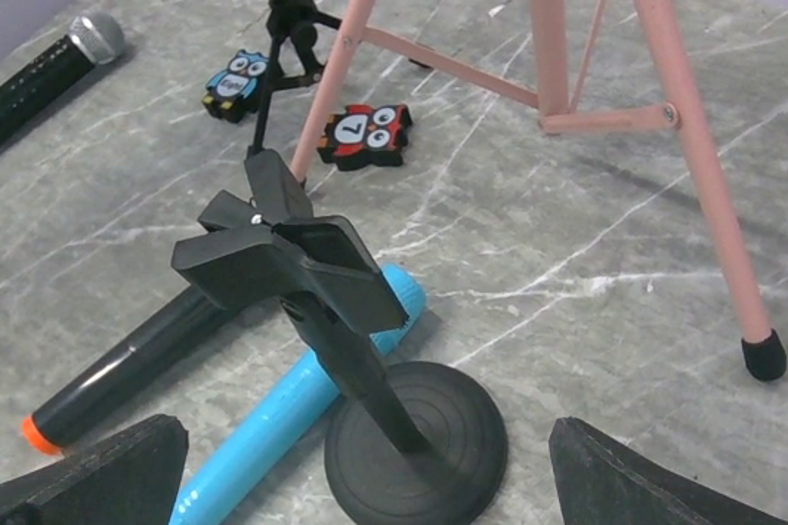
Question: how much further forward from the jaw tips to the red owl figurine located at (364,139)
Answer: 0.365 m

